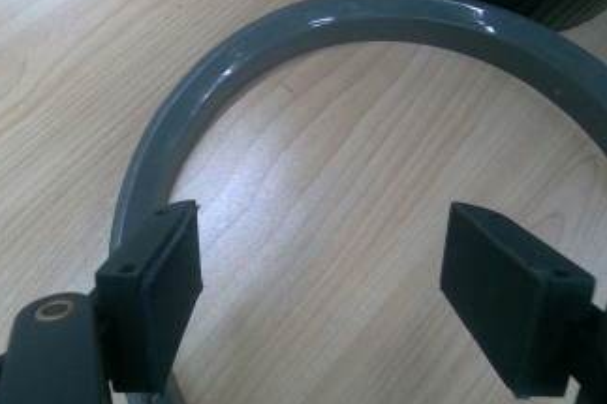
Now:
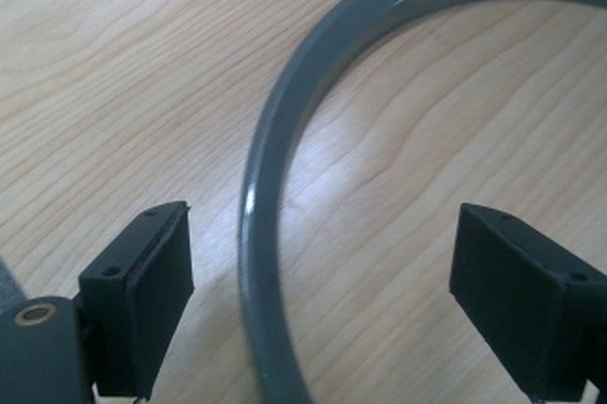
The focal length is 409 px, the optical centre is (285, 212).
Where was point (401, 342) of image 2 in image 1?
[268, 359]
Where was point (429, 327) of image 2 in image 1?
[291, 342]
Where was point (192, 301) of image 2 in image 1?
hidden
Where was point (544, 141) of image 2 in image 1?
[379, 168]
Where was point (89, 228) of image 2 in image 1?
out of view
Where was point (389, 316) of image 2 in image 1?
[257, 338]
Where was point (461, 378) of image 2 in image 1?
[319, 380]
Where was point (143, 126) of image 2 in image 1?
[28, 202]
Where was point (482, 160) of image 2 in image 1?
[328, 192]
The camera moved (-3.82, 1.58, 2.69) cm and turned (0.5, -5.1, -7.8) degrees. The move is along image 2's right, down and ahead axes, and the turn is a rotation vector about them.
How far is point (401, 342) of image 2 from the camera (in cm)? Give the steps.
Match in image 1: (268, 359)
Lens distortion: small
With the camera's turn undone = (268, 359) rotated by (-0.5, 5.1, 7.8) degrees = (284, 362)
Disparity in x = 284 - 401 = -117 px
Pixels from centre = 284 - 285 = -1 px
Depth = (focal length * move right - pixels from centre * move ahead) / disparity = (409 * (-3.82) - (-1) * 2.69) / (-117) = (-1562.38 - (-2.69)) / (-117) = -1559.69 / (-117) = 13.3 cm
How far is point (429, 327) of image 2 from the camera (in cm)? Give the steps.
Match in image 1: (291, 342)
Lens distortion: small
With the camera's turn undone = (291, 342) rotated by (-0.5, 5.1, 7.8) degrees = (309, 348)
Disparity in x = 309 - 429 = -120 px
Pixels from centre = 309 - 285 = 24 px
Depth = (focal length * move right - pixels from centre * move ahead) / disparity = (409 * (-3.82) - 24 * 2.69) / (-120) = (-1562.38 - 64.56) / (-120) = -1626.94 / (-120) = 13.6 cm
